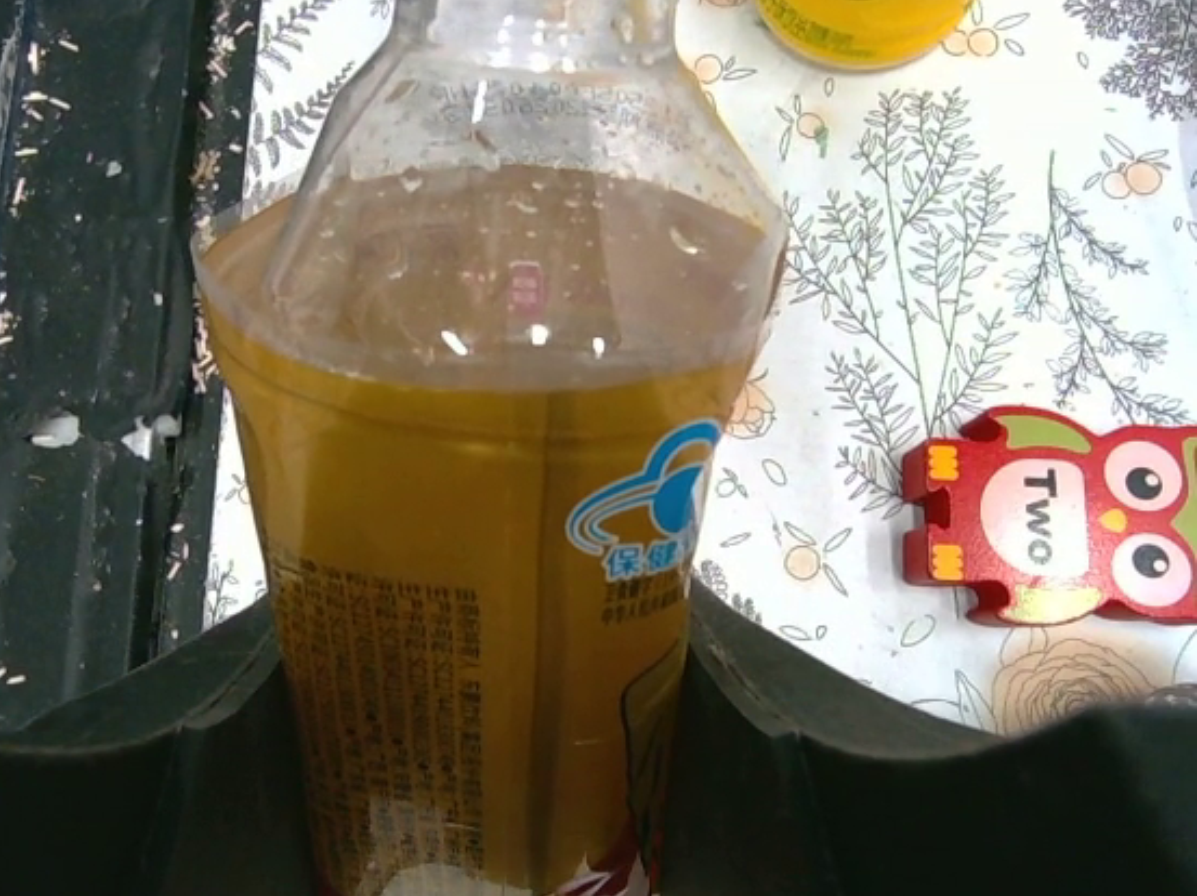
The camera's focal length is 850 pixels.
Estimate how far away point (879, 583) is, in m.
0.225
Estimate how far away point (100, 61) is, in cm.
29.6
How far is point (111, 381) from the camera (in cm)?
26.8
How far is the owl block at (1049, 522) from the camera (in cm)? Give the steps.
Actual size ≈ 5.3 cm
Edge pixels: (1049, 412), (1049, 624)
Size in the image = 624 − 412 = 212 px
Depth = focal length × actual size / size in the image = 850 × 5.3 / 212 = 21.2 cm
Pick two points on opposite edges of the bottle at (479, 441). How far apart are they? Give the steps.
Actual size ≈ 4.3 cm
Edge pixels: (241, 441), (715, 441)
Size in the image = 715 − 241 = 474 px
